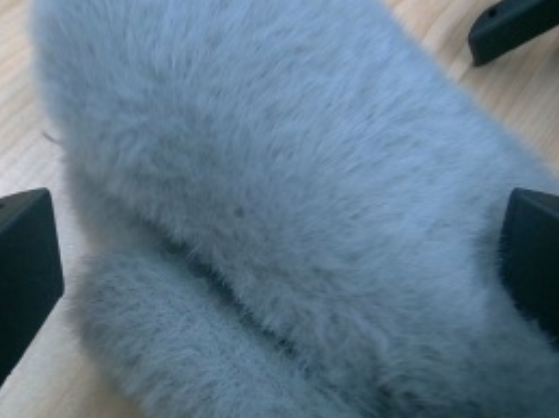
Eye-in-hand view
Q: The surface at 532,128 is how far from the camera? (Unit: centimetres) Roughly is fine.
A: 19
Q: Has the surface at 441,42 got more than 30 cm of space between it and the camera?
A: No.
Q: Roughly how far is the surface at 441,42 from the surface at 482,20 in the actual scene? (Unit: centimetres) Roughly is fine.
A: 2
